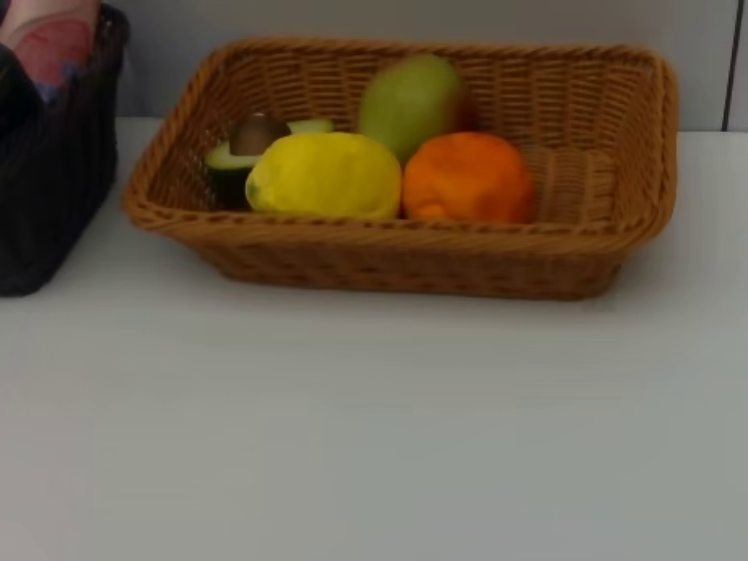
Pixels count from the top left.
> Please, the length of the tan basket?
[A] 29.7 cm
[B] 17.3 cm
[C] 10.0 cm
[D] 5.8 cm
[A] 29.7 cm
> How much distance separates the camera from the tan basket?
[A] 60.8 cm
[B] 33.6 cm
[A] 60.8 cm
